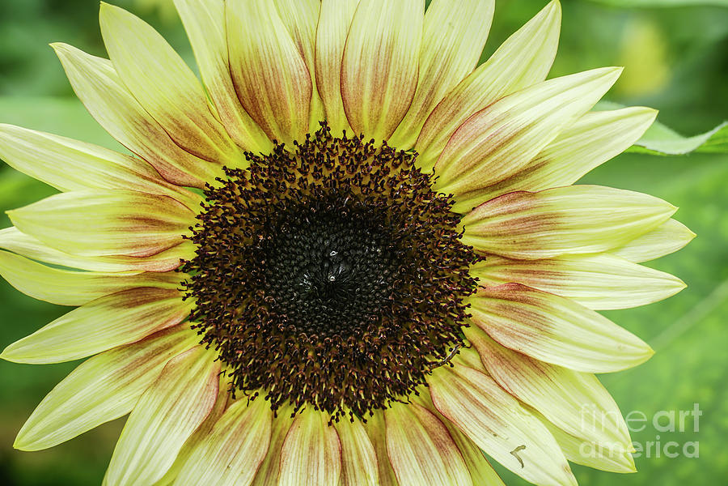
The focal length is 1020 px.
From where the picture was taken, the black center of flower at pixel (x=329, y=274) is about 0.26 metres away.
Relative to the camera, the pointed petal at pixel (x=563, y=221) sits at a depth of 0.24 metres.
Comparing pixel (x=19, y=57) and pixel (x=178, y=316), the smaller distance from the camera belongs to pixel (x=178, y=316).
The pointed petal at pixel (x=563, y=221) and the black center of flower at pixel (x=329, y=274) sit about 0.06 metres from each other.
In the depth comparison of pixel (x=713, y=377) and pixel (x=162, y=228), the closer one is pixel (x=162, y=228).
